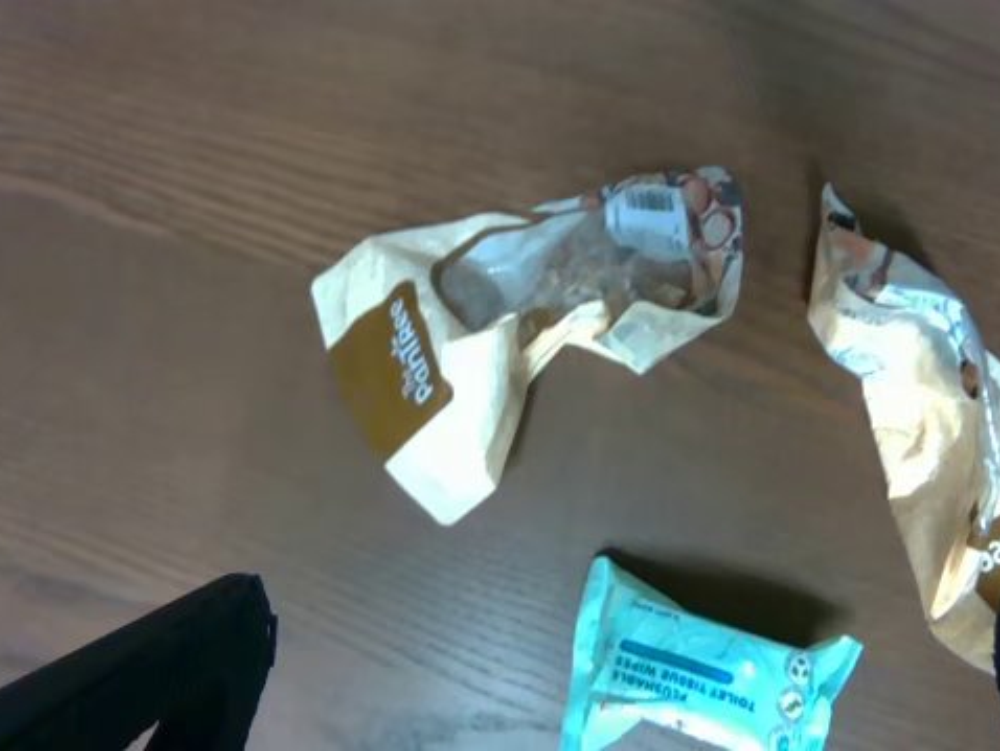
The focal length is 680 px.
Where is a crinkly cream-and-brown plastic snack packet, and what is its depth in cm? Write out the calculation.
Location: (455, 302)
Endpoints: (358, 419), (688, 172)
Size in pixels = √((688 - 358)² + (419 - 172)²) = 412 px
Physical size ≈ 20.3 cm
Depth = focal length × physical size / size in pixels = 680 × 20.3 / 412 = 33.5 cm
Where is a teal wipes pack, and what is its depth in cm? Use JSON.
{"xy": [674, 670], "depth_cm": 28.6}
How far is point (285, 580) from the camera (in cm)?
34.5
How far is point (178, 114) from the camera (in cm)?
38.3
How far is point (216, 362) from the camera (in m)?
0.36
